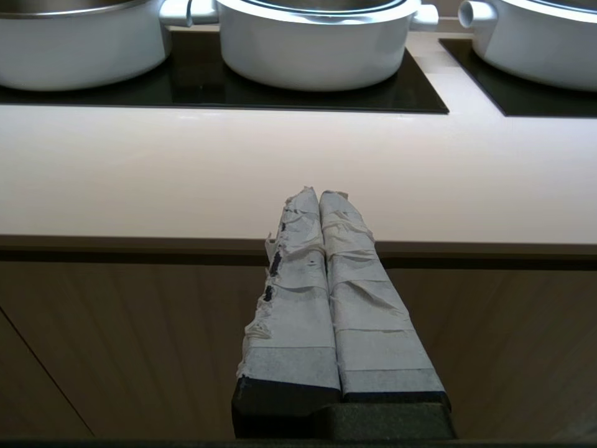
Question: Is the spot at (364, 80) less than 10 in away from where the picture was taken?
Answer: No

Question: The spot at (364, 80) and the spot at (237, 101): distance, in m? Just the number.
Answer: 0.194

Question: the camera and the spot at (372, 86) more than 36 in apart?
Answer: No

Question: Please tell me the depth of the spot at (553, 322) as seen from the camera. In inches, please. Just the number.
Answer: 18.4

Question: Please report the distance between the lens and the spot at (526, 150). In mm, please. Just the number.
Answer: 526

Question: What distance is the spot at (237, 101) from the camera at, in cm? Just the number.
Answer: 59.3

